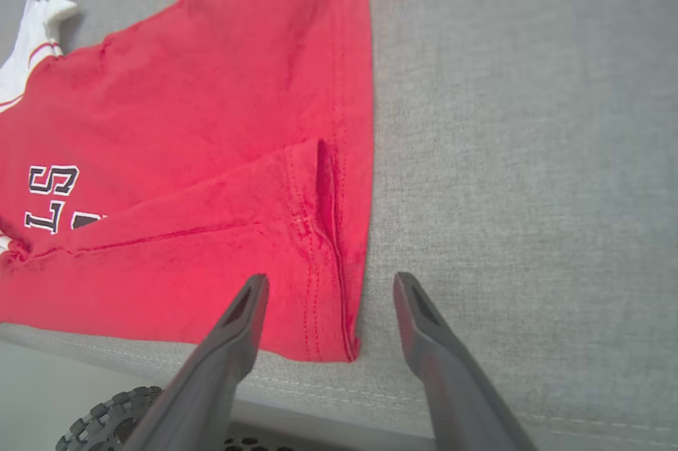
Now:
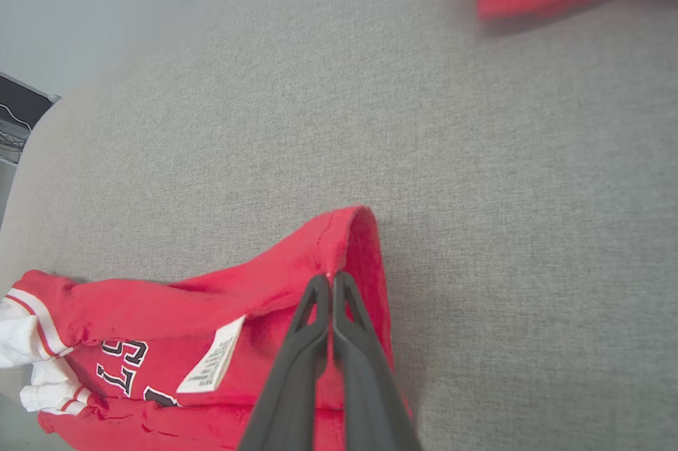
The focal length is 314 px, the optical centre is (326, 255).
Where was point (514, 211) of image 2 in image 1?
out of view
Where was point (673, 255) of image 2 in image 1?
out of view
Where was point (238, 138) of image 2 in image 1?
out of view
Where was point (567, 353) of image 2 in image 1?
[506, 68]
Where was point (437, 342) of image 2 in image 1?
[383, 95]
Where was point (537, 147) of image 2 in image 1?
out of view
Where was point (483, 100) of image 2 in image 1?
out of view
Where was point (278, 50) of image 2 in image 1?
out of view
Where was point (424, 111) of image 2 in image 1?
out of view
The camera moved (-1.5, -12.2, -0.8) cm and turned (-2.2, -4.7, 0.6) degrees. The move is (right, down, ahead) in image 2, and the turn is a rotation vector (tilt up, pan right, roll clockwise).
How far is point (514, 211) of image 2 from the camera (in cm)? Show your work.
Same point in image 1: out of view, so can't triangulate
Depth: about 14.1 cm
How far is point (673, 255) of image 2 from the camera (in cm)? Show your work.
Same point in image 1: out of view, so can't triangulate
Depth: about 11.3 cm
